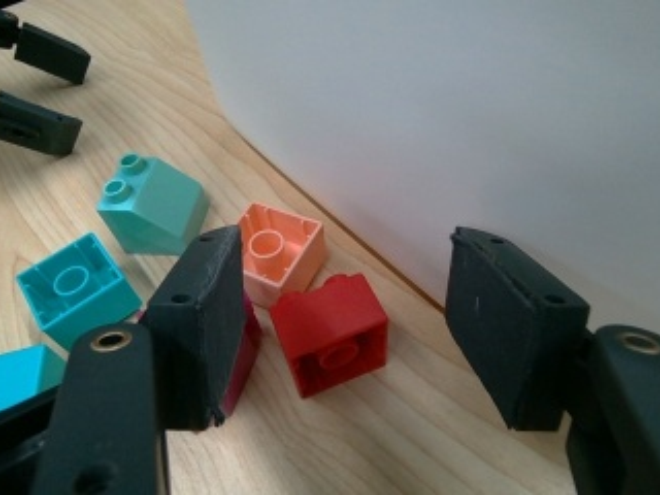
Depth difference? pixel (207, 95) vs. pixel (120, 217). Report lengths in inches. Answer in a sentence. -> I'd say 3.7 inches.
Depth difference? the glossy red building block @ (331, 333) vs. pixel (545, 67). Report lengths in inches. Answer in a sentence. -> I'd say 2.1 inches.
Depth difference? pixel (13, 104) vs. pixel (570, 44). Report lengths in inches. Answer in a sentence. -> I'd say 5.6 inches.
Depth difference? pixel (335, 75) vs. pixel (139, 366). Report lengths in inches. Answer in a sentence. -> I'd say 2.6 inches.
